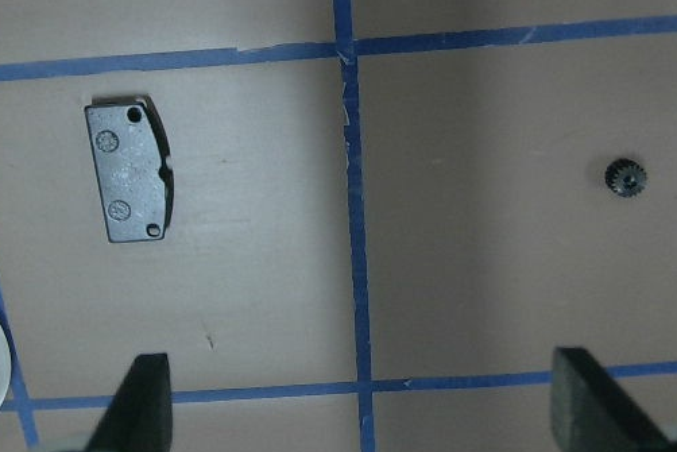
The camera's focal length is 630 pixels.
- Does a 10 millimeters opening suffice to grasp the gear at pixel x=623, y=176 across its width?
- No.
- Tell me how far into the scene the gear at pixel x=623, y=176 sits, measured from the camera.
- Approximately 0.375 meters.
